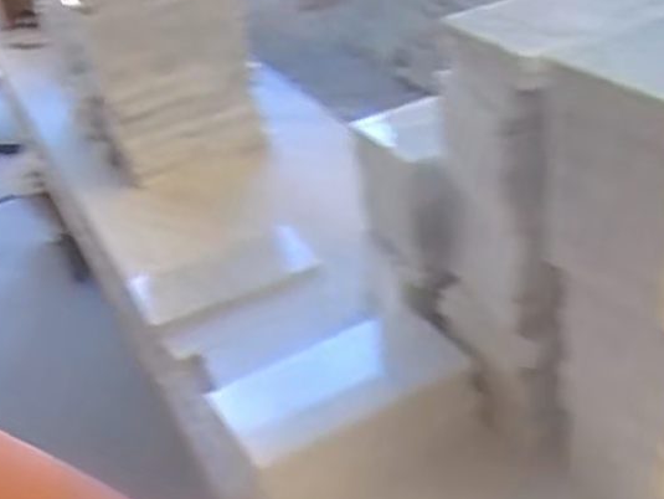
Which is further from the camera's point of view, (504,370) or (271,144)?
(271,144)

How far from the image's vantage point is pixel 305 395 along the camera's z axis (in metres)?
0.579

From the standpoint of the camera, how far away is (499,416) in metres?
0.597

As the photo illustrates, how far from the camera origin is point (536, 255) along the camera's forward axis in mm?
489

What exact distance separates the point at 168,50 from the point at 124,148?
12.3cm

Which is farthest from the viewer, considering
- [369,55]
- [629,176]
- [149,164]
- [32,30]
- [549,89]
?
[32,30]

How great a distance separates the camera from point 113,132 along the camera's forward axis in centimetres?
93.5

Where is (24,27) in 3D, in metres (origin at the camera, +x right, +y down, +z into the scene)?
(-0.466, -0.336, 1.342)

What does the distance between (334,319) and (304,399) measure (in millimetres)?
129

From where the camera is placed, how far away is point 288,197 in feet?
2.928

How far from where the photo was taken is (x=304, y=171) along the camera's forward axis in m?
0.937

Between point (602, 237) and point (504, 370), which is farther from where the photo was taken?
point (504, 370)

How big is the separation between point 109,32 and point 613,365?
59.8cm

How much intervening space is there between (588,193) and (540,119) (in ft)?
0.162

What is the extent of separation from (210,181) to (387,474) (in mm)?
449

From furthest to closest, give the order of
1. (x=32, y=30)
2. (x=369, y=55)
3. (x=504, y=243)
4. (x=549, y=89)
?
(x=32, y=30) → (x=369, y=55) → (x=504, y=243) → (x=549, y=89)

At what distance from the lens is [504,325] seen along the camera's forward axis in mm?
549

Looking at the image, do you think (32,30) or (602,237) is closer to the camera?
(602,237)

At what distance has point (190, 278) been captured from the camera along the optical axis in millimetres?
782

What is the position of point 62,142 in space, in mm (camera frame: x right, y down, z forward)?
(-323, -129, 1064)

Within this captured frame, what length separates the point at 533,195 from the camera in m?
0.471

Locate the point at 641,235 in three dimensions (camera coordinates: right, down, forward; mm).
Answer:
(137, -6, 401)

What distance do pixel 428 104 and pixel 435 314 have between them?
147mm
